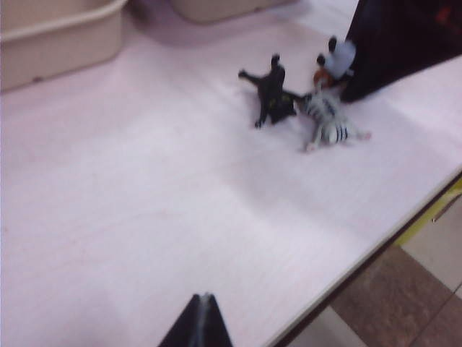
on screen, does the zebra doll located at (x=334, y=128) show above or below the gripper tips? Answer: above
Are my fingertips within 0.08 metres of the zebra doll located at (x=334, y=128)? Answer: no
